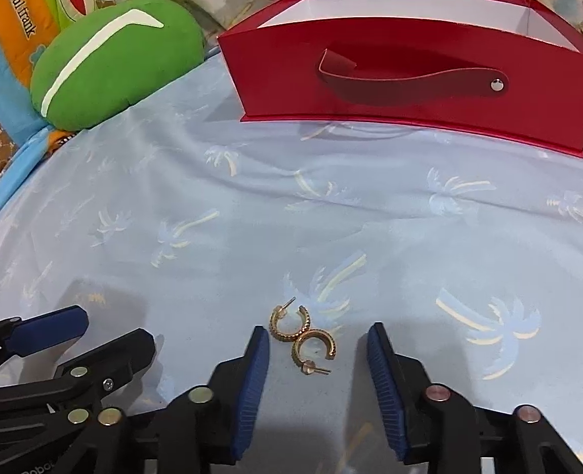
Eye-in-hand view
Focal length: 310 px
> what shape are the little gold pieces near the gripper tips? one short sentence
They are small open hoops.
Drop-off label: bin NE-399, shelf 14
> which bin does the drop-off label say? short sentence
The label says bin NE-399.
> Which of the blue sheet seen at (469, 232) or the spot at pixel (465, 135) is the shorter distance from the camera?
the blue sheet seen at (469, 232)
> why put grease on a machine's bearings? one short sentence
Grease reduces friction and wear between the moving parts.
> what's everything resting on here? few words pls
Pale blue-grey patterned fabric
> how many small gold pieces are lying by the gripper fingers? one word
Two
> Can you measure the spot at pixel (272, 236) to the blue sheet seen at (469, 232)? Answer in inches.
4.3 inches
